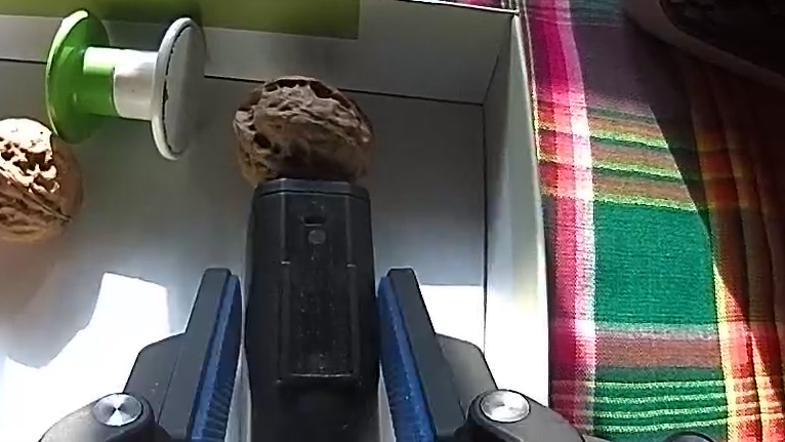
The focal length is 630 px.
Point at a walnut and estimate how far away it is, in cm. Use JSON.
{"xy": [304, 127], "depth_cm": 13.3}
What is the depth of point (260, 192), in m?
0.131
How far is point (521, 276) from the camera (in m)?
0.112
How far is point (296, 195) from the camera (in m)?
0.128
